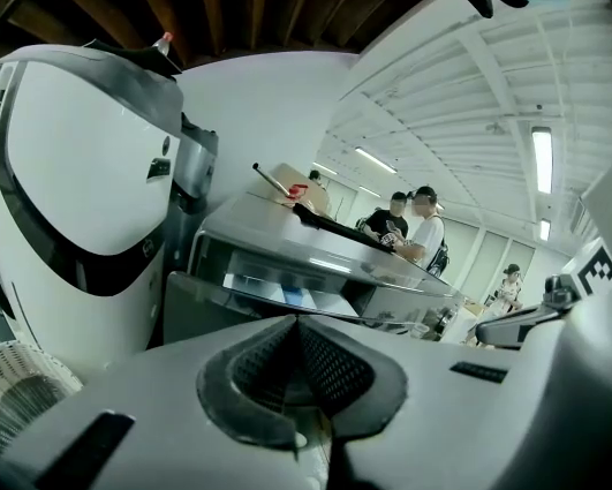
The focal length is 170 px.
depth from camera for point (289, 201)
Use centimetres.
About 90.0 cm.
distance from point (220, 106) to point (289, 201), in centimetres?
About 104.8 cm.
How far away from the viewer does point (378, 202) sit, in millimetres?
5545 mm, roughly.
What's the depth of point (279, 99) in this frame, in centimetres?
118.4 cm or so.
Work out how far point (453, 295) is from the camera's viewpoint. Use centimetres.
It's 29.7 cm away.
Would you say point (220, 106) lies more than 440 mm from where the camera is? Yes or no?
Yes.
